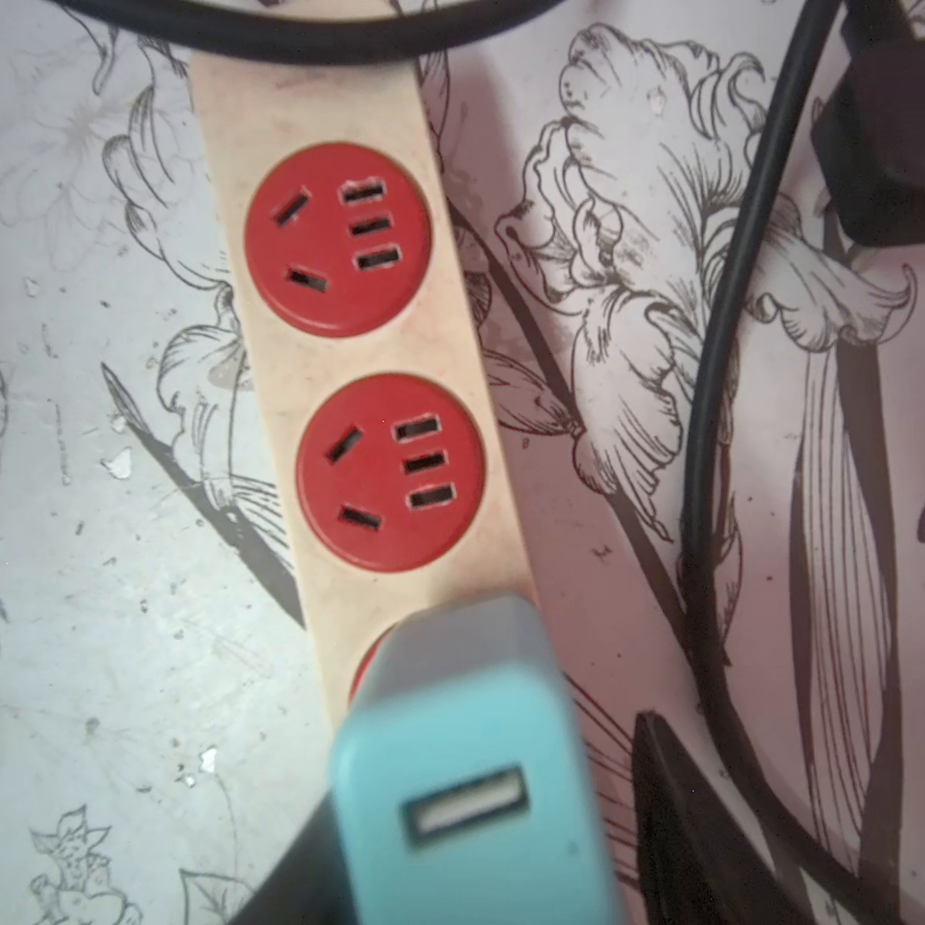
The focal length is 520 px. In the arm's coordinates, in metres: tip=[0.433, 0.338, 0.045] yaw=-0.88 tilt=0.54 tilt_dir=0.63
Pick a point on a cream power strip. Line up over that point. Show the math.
Cream power strip: at (304, 98)
Going straight down, the gripper lands at: (520, 750)
Error right in the image: about -0.045 m
Error up in the image: about 0.119 m
Image right, in the arm's axes = (cos(yaw), sin(yaw)) = (cos(-0.88), sin(-0.88)) = (0.637, -0.771)
Image up, in the arm's axes = (-sin(yaw), cos(yaw)) = (0.771, 0.637)
Move = error right * image right + error up * image up = -0.045 * (0.637, -0.771) + 0.119 * (0.771, 0.637) = (0.063, 0.110) m
Target = tip + move = (0.433, 0.338) + (0.063, 0.110) = (0.496, 0.448) m
Distance to move = sqrt(0.063^2 + 0.110^2) = 0.127 m
Lined up to begin with (within 0.02 m)? 0.127 >= 0.02, so no
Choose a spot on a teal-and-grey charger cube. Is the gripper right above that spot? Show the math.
Teal-and-grey charger cube: at (470, 722)
Going straight down, the gripper lands at: (520, 750)
Error right in the image: about -0.008 m
Error up in the image: about 0.021 m
Image right, in the arm's axes = (cos(yaw), sin(yaw)) = (cos(-0.88), sin(-0.88)) = (0.637, -0.771)
Image up, in the arm's axes = (-sin(yaw), cos(yaw)) = (0.771, 0.637)
Move = error right * image right + error up * image up = -0.008 * (0.637, -0.771) + 0.021 * (0.771, 0.637) = (0.011, 0.020) m
Target = tip + move = (0.433, 0.338) + (0.011, 0.020) = (0.444, 0.358) m
Distance to move = sqrt(0.011^2 + 0.020^2) = 0.023 m
Lined up (within 0.02 m)? 0.023 >= 0.02, so no
